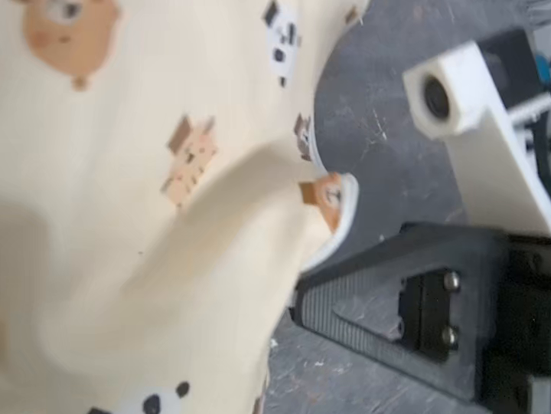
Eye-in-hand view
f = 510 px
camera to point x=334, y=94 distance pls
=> 14.2 in, roughly.
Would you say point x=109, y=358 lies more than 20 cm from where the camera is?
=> No
